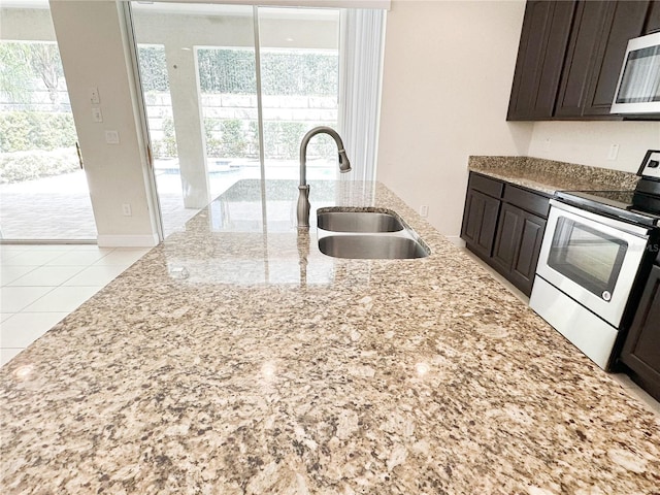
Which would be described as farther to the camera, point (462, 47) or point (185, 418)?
point (462, 47)

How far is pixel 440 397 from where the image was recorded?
53 centimetres

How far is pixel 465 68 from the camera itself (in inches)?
133

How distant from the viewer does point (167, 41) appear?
3.46 metres

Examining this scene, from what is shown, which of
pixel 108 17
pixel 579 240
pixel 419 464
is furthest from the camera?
pixel 108 17

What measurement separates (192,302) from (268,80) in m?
3.40

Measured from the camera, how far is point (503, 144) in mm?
3600

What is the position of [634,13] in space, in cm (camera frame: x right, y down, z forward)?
(190, -145, 215)

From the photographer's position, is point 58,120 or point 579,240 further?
point 58,120

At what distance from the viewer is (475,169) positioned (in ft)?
11.8

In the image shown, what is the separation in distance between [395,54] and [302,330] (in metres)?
3.36

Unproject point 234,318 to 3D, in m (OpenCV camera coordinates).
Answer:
(-0.20, 0.15, 0.74)

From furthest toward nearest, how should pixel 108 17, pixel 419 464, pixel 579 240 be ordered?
pixel 108 17 → pixel 579 240 → pixel 419 464

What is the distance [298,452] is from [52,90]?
457 cm

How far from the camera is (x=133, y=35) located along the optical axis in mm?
3352

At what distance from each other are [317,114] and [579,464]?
3815 millimetres

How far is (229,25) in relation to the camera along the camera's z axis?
3.42 metres

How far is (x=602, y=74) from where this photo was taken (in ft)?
7.84

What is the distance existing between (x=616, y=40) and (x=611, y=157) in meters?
0.83

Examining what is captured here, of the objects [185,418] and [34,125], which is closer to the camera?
[185,418]

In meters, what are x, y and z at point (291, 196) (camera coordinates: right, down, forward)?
(-0.22, -0.29, 1.95)

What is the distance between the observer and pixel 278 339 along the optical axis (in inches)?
26.3

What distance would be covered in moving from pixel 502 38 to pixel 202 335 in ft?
12.8
